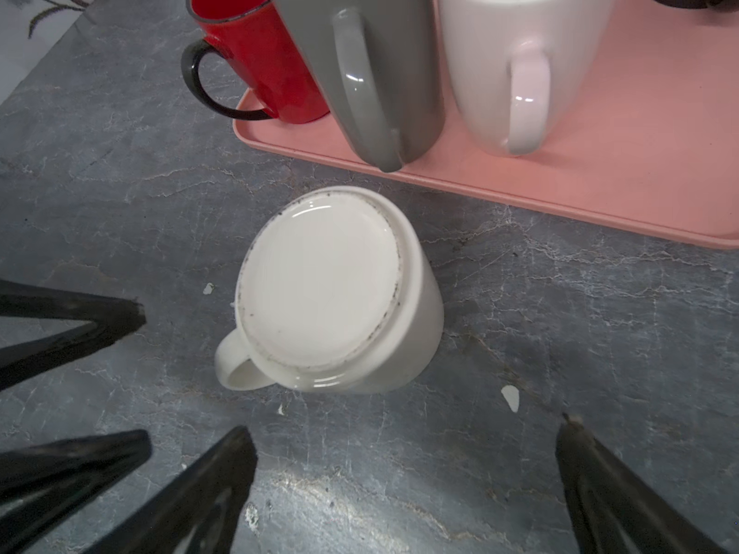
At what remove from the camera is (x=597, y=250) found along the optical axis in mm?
168

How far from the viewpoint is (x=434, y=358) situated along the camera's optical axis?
0.593 ft

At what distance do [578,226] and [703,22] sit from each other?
0.552 feet

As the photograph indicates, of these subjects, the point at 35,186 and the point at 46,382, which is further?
the point at 35,186

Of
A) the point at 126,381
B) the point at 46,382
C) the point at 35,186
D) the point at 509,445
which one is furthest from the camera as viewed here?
the point at 35,186

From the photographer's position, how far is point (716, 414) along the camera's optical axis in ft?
0.43

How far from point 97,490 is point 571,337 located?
20.5 cm

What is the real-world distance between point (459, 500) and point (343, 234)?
0.447 feet

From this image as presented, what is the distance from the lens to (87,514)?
0.734 ft

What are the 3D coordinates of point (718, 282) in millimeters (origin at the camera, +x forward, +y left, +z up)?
(144, -183, -3)

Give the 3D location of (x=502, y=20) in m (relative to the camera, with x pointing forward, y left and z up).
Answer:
(0.115, -0.053, 0.095)

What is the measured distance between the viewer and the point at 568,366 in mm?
157

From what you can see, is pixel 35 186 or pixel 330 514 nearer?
pixel 330 514

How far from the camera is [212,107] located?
0.740ft

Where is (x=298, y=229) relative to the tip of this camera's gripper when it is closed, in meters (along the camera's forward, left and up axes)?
(0.045, 0.040, 0.067)

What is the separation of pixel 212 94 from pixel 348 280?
306mm

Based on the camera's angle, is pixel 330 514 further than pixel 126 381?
No

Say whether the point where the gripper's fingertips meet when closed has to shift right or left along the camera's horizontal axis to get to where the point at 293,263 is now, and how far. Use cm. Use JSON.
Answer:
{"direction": "left", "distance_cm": 4.1}

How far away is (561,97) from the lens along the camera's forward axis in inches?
5.69

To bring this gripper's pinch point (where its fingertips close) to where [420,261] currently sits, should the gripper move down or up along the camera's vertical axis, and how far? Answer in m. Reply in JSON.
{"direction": "up", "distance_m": 0.053}

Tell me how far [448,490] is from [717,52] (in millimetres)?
303

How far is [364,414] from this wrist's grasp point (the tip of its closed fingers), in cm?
9.4

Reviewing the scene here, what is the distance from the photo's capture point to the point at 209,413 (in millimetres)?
218

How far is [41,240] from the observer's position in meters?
0.33

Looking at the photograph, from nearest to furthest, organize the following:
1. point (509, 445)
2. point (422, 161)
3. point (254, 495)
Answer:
1. point (509, 445)
2. point (254, 495)
3. point (422, 161)

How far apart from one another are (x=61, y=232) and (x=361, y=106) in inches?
13.46

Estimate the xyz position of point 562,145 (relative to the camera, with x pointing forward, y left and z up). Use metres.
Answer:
(0.191, -0.128, 0.082)
